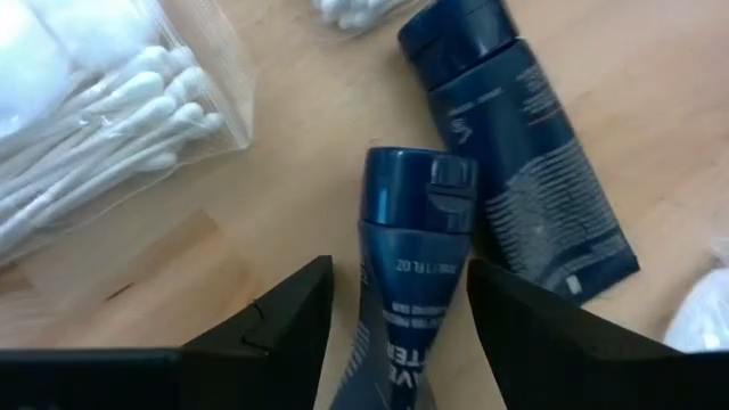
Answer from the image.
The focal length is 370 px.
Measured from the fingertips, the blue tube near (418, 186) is 4 centimeters away.
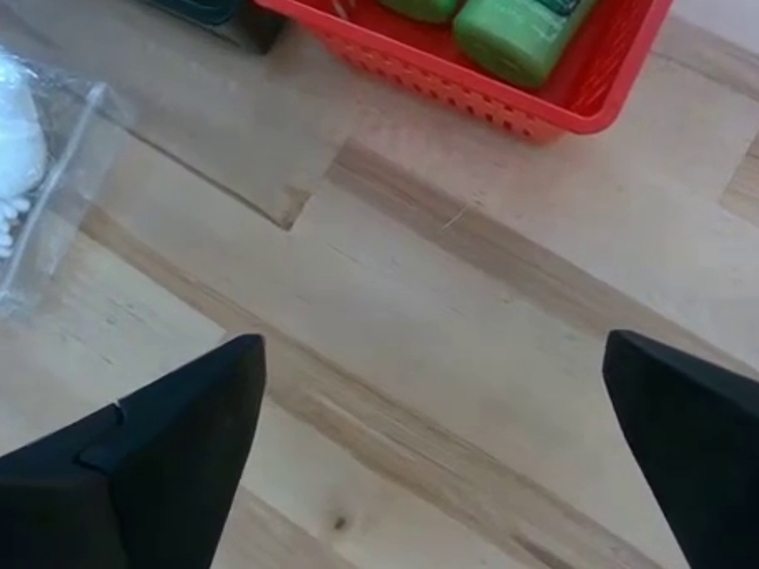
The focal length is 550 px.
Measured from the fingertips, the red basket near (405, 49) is 9 centimeters away.
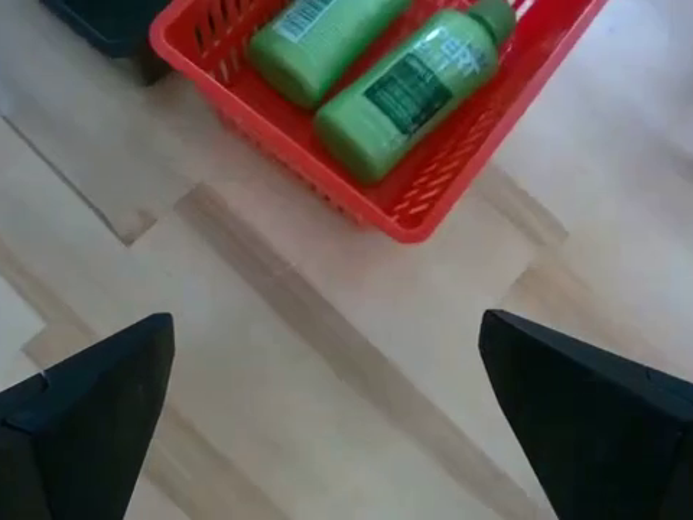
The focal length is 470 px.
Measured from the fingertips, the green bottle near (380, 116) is 11 centimeters away.
